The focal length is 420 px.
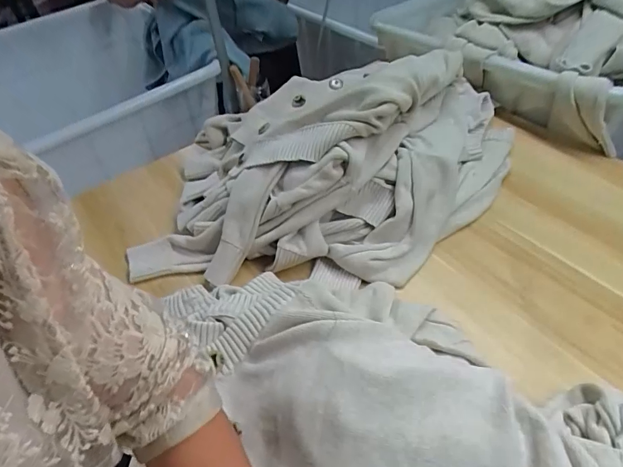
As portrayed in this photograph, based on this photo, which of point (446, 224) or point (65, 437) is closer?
point (65, 437)

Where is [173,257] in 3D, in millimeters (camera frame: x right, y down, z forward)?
(-244, 43, 746)

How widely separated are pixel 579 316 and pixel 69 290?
2.181 ft

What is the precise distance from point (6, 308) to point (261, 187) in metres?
0.486

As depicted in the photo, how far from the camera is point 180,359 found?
337mm

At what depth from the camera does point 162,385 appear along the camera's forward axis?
320 millimetres

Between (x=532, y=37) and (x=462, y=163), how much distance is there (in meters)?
0.457

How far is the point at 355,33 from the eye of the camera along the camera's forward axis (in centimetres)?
172.0

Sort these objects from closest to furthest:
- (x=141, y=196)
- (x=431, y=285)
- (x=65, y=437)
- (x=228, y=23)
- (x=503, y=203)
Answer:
(x=65, y=437), (x=431, y=285), (x=503, y=203), (x=141, y=196), (x=228, y=23)

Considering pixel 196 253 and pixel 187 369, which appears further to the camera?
pixel 196 253

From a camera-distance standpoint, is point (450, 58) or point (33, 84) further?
point (33, 84)

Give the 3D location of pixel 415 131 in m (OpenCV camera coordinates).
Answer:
(0.188, -0.186, 0.768)

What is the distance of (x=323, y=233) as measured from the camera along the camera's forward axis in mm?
707

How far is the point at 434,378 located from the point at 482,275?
33.1 centimetres

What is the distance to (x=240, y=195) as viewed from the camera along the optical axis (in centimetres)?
69.9

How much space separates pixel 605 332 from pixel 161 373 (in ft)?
1.984

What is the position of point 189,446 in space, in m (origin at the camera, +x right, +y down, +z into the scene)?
(-0.096, 0.168, 0.333)

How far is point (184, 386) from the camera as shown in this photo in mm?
332

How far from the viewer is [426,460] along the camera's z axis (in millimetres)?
374

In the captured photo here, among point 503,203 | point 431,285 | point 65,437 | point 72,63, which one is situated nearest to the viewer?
point 65,437

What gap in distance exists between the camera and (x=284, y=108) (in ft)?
2.547

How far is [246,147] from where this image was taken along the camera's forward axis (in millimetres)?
790

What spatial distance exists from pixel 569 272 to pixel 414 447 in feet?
1.562
